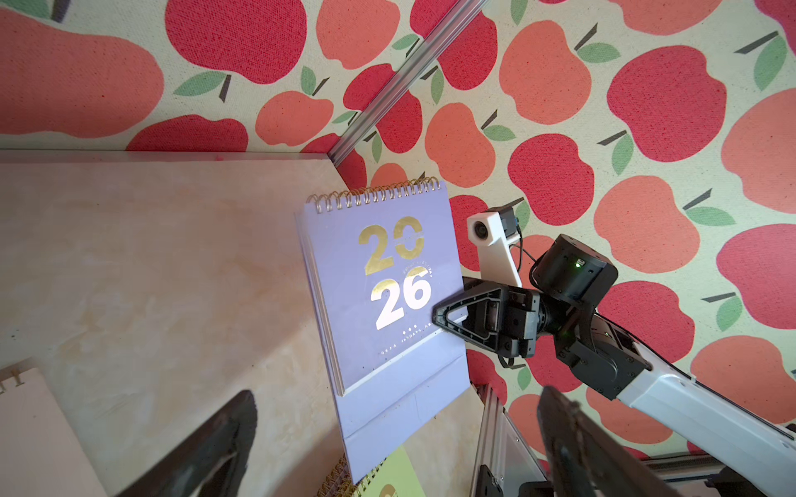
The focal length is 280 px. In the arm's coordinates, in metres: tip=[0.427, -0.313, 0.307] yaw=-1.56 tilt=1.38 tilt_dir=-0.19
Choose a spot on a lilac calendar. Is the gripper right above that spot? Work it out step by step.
Lilac calendar: at (377, 237)
Where the gripper would land: below the image
Error right in the image ≈ 0.021 m
Error up in the image ≈ 0.128 m
Image right, in the arm's axes = (cos(yaw), sin(yaw)) = (cos(-1.56), sin(-1.56)) = (0.011, -1.000)
Image up, in the arm's axes = (-sin(yaw), cos(yaw)) = (1.000, 0.011)
Move = error right × image right + error up × image up = 0.021 × (0.011, -1.000) + 0.128 × (1.000, 0.011) = (0.128, -0.020) m
Goal = tip + move = (0.427, -0.313) + (0.128, -0.020) = (0.555, -0.333) m
Length of the move = √(0.128² + (-0.020)²) = 0.130 m
Lined up (within 0.02 m)? 0.130 ≥ 0.02, so no
